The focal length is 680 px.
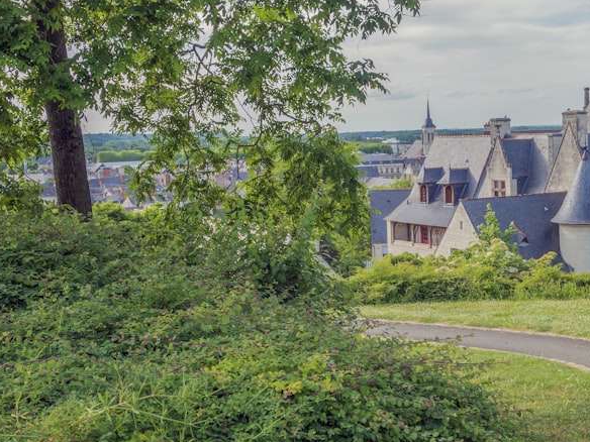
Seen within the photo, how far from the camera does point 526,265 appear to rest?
20.0 m

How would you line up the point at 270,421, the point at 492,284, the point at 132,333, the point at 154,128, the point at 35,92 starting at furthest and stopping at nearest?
the point at 492,284, the point at 154,128, the point at 35,92, the point at 132,333, the point at 270,421

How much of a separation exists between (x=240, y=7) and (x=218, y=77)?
1614mm

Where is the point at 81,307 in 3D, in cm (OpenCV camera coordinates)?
(-137, 55, 450)

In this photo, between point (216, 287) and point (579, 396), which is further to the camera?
point (579, 396)

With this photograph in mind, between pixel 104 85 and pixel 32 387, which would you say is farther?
pixel 104 85

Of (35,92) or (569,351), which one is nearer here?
(35,92)

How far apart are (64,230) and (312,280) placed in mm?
2218

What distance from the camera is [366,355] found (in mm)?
3611

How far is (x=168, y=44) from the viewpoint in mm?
8120

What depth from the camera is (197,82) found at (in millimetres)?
9620

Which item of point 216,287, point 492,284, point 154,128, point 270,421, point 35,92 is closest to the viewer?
point 270,421

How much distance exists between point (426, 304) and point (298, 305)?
487 inches

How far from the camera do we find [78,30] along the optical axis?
9.48 meters

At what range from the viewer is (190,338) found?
13.9 ft

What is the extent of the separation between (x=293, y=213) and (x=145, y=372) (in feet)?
18.4

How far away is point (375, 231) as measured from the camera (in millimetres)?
51081

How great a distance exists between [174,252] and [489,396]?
3150 millimetres

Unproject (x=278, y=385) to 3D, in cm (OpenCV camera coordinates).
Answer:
(-7, 76, 316)

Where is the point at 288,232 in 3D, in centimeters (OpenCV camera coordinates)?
(-6, 11, 640)

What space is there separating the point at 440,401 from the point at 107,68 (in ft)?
17.8

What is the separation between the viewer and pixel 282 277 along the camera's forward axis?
588 centimetres

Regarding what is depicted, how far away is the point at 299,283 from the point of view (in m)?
5.92
